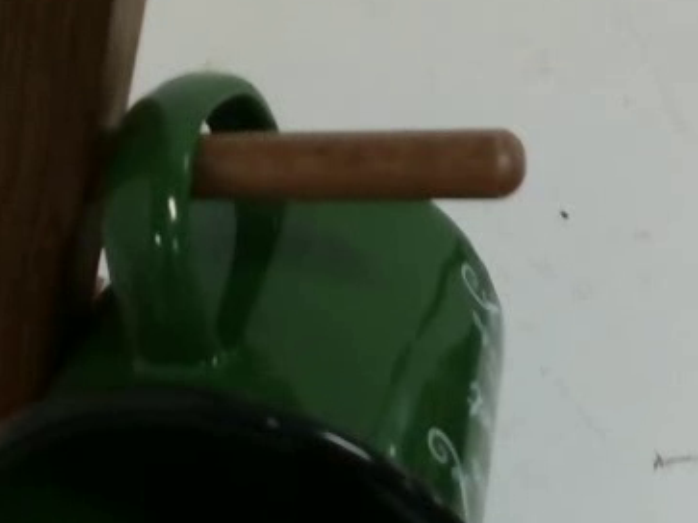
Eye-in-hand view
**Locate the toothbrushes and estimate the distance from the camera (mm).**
Not in view

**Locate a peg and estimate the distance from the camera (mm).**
x=360, y=164, 158 millimeters

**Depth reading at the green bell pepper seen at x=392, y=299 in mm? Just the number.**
Not in view

